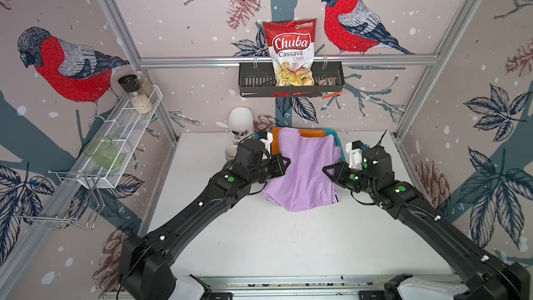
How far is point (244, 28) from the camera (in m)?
0.89
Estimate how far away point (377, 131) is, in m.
1.24
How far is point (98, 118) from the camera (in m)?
0.77
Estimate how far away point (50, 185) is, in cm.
61.3
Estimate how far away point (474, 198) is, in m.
0.81
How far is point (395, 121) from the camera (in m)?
1.24
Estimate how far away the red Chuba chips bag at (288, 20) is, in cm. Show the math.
Physical size ~ 18.0 cm
Endpoints: (262, 22), (315, 18)
Apparent size = sqrt((315 - 262)**2 + (22 - 18)**2) = 53 px
Focal length ~ 240 px
Depth = focal length * physical size / apparent size = 240 * 18.0 / 53 = 81.5 cm
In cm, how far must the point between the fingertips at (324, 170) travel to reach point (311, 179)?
5.4
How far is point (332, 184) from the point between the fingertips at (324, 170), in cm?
6.2
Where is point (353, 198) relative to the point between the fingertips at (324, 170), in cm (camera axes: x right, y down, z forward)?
6.0, 7.2, -11.2
